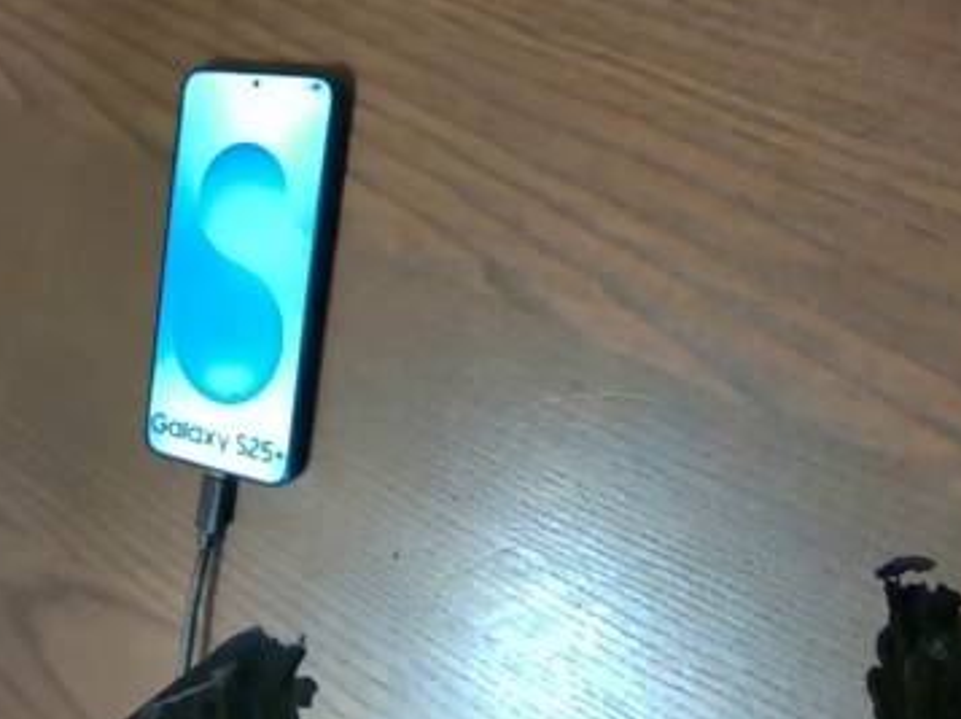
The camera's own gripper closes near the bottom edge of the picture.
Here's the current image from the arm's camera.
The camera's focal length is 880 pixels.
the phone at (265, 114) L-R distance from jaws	Left: 110 millimeters
